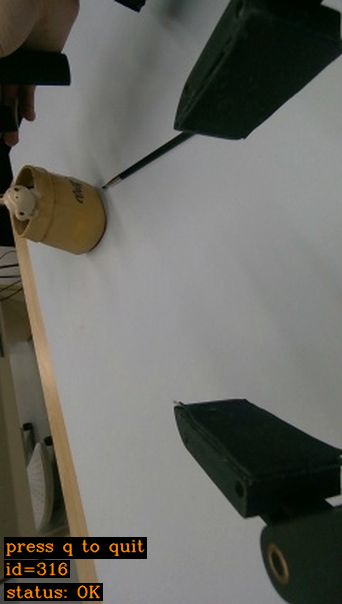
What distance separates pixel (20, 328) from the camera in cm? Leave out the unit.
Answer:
194.8
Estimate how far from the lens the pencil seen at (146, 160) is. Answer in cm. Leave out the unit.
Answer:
29.4
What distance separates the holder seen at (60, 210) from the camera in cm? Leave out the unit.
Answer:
30.8
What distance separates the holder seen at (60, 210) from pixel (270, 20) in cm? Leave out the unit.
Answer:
28.2
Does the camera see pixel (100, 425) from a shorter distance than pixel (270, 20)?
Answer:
nope
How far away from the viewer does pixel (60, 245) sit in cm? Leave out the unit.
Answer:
33.8
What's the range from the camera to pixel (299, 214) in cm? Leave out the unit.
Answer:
18.8
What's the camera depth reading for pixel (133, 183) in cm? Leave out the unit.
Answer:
31.2
